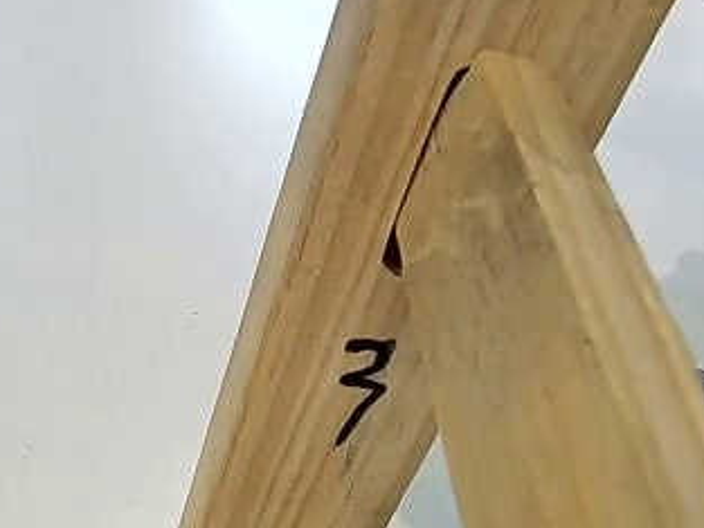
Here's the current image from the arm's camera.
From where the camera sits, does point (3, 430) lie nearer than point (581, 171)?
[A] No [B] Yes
A
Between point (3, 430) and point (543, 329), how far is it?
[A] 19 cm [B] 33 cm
A
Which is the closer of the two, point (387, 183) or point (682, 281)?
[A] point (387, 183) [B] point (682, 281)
A
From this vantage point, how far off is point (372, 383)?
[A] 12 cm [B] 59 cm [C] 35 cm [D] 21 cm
A
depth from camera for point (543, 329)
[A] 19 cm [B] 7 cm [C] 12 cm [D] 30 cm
B
